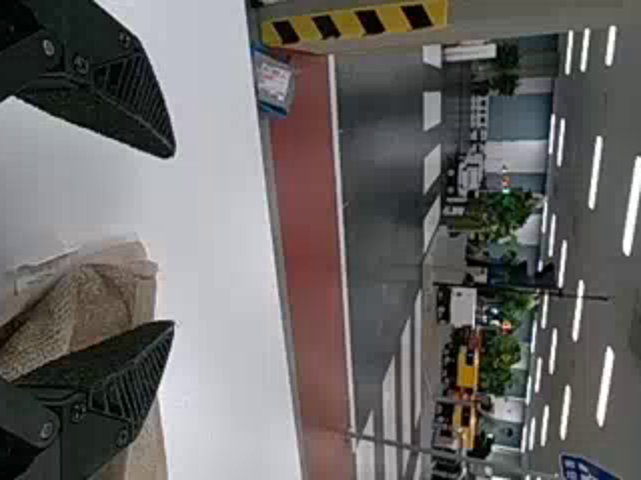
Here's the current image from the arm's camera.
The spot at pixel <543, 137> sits 12.81 metres from the camera.
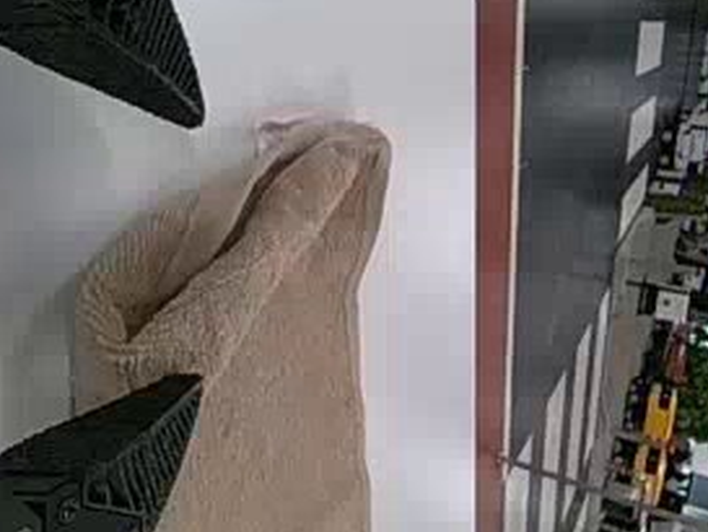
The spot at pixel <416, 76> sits 0.36 metres from the camera.
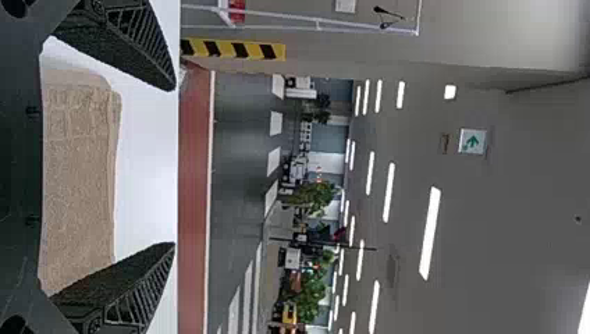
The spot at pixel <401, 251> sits 5.31 metres from the camera.
